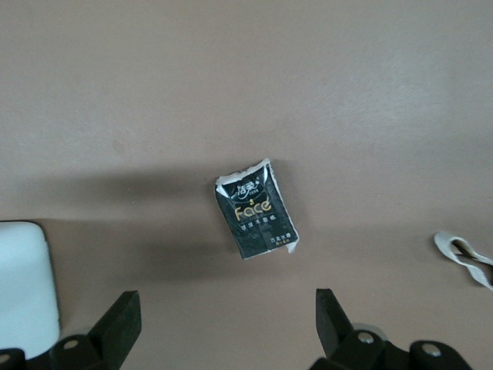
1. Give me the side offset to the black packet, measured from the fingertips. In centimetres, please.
1.2 centimeters to the right
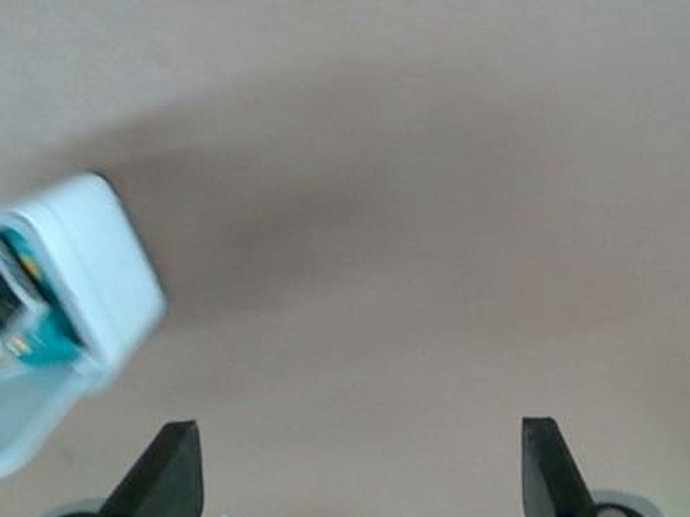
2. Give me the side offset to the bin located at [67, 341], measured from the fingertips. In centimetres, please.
24.2 centimeters to the left
